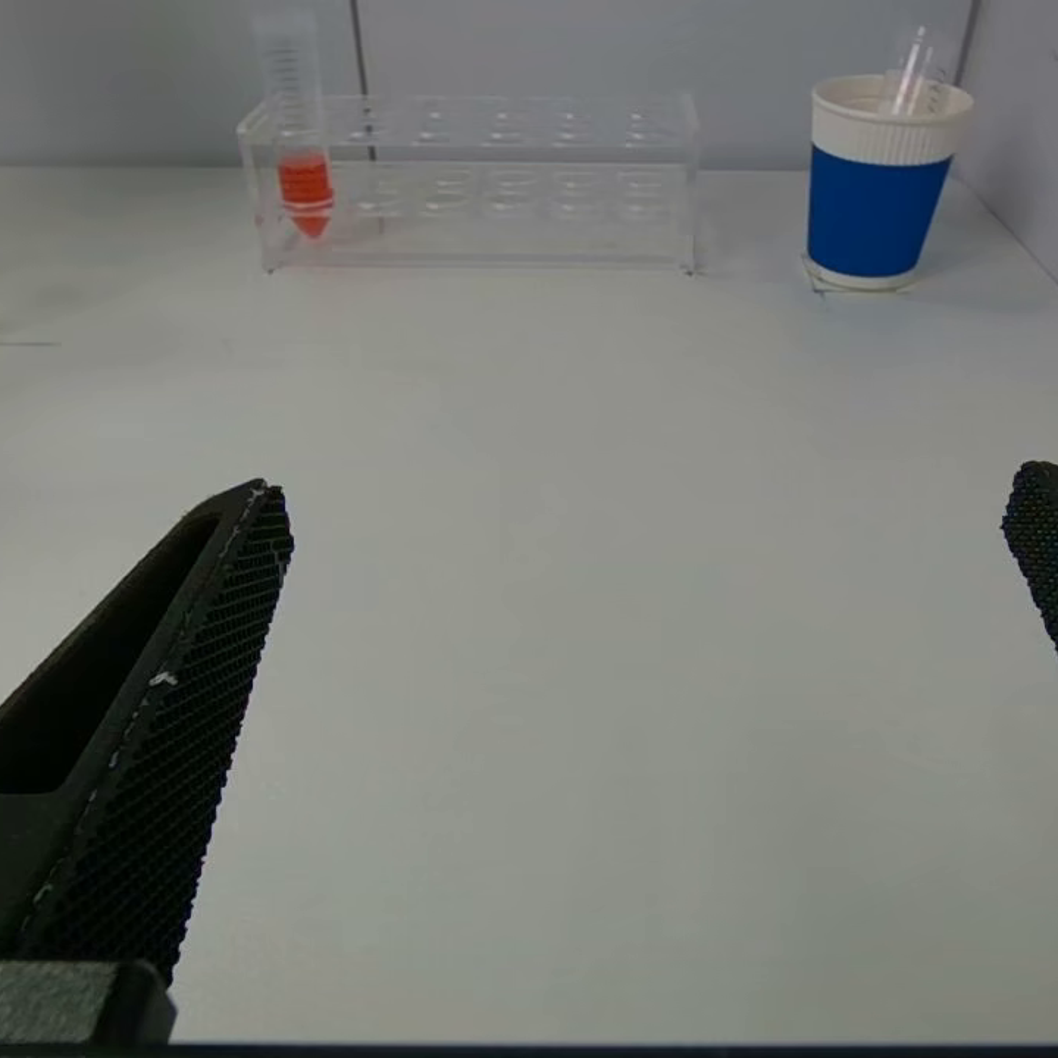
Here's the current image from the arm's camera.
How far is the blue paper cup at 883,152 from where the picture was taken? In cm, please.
45.1
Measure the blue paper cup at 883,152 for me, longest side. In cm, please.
11.1
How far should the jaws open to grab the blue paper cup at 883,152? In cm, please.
6.4
